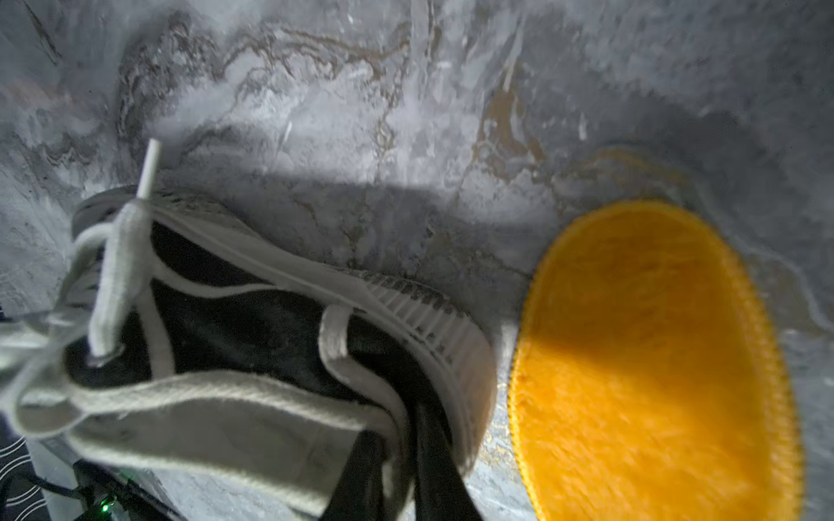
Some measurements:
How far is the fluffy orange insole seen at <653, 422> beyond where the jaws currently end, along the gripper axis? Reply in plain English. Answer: That'd be 0.5 centimetres.
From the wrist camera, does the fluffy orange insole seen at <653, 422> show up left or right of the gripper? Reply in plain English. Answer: Pretty sure it's right.
